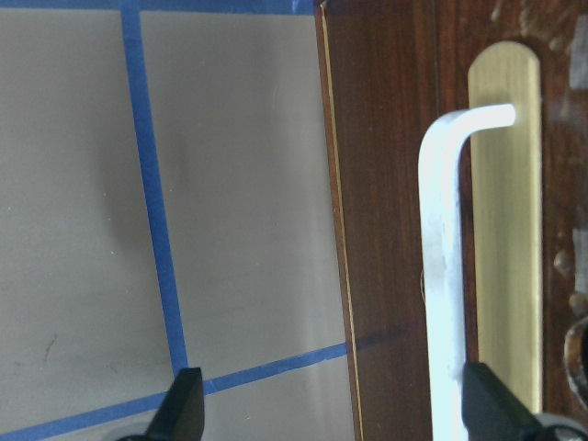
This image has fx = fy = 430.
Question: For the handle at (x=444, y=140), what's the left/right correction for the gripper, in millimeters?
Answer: Right by 35 millimeters

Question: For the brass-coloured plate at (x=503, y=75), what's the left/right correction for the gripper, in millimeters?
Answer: Right by 60 millimeters

